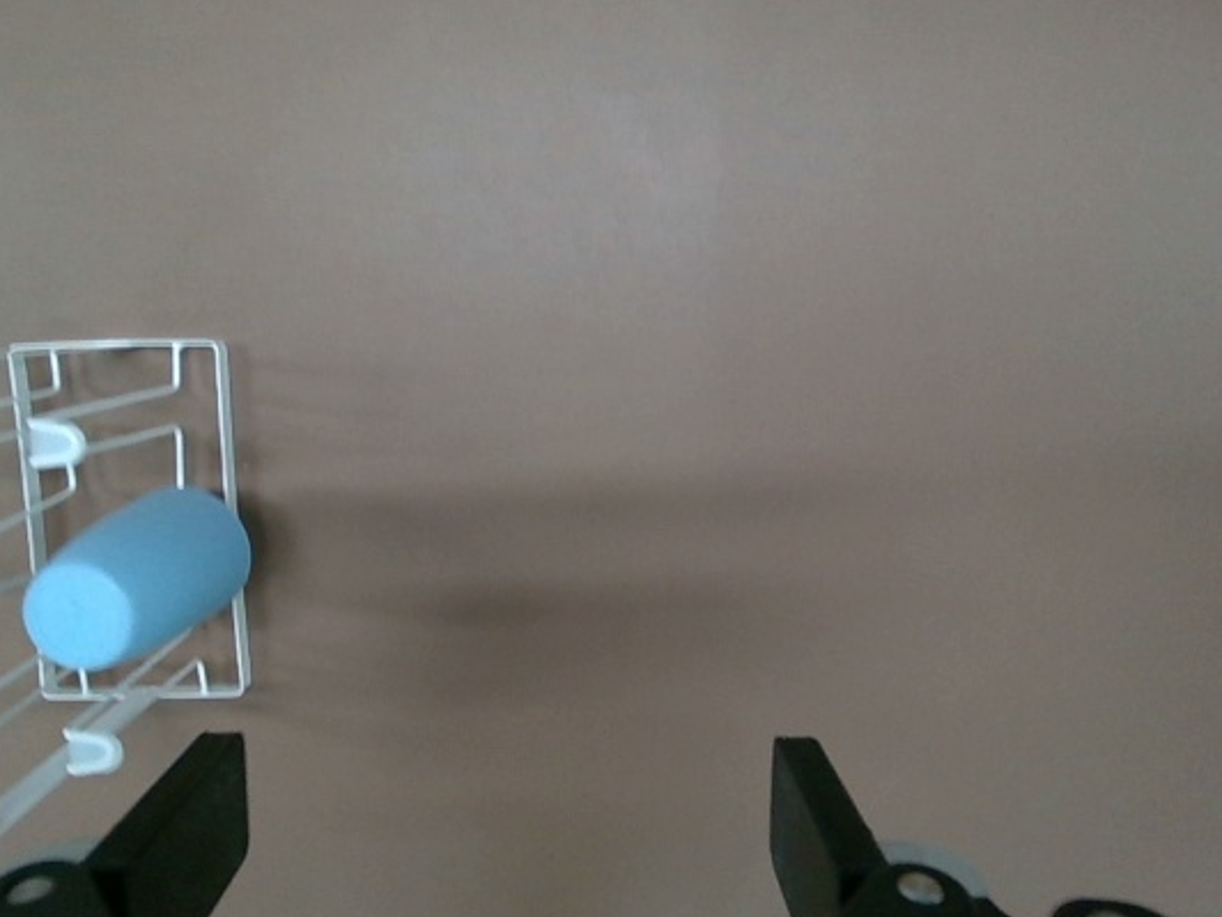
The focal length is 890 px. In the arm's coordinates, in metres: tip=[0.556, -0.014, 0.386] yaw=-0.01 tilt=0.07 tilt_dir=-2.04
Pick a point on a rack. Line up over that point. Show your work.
Rack: at (223, 433)
Spot straight below the gripper: (574, 421)
Error right in the picture ≈ -0.220 m
Error up in the picture ≈ -0.004 m
Picture right, in the arm's axes = (cos(yaw), sin(yaw)) = (cos(-0.01), sin(-0.01)) = (1.000, -0.010)
Picture up, in the arm's axes = (-sin(yaw), cos(yaw)) = (0.010, 1.000)
Move = error right × picture right + error up × picture up = -0.220 × (1.000, -0.010) + (-0.004) × (0.010, 1.000) = (-0.220, -0.002) m
Goal = tip + move = (0.556, -0.014) + (-0.220, -0.002) = (0.336, -0.016) m
Distance to move = √((-0.220)² + (-0.002)²) = 0.220 m
Lined up before the move (within 0.02 m)? 0.220 ≥ 0.02, so no
